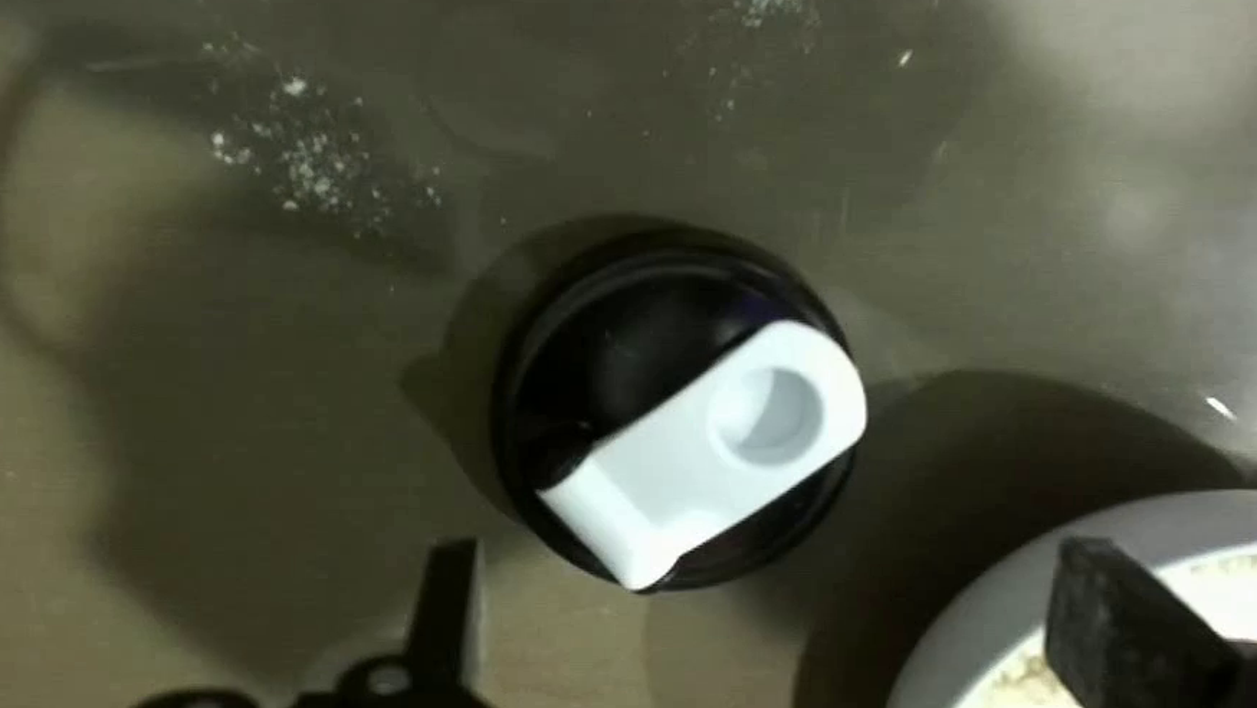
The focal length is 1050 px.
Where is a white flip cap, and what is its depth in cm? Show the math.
Position in the image: (764, 419)
Edges: (585, 543), (848, 357)
Apparent size = sqrt((848 - 585)^2 + (543 - 357)^2) = 322 px
Real size: about 7.8 cm
Depth = focal length * real size / apparent size = 1050 * 7.8 / 322 = 25.4 cm
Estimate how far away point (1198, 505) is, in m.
0.246
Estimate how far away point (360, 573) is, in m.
0.304
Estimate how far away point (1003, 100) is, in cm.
25.0
